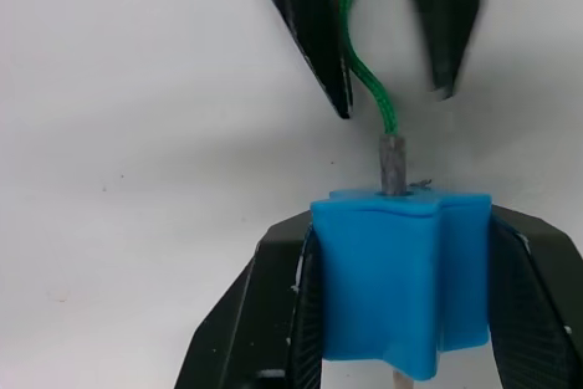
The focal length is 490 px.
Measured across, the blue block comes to 3 centimetres.
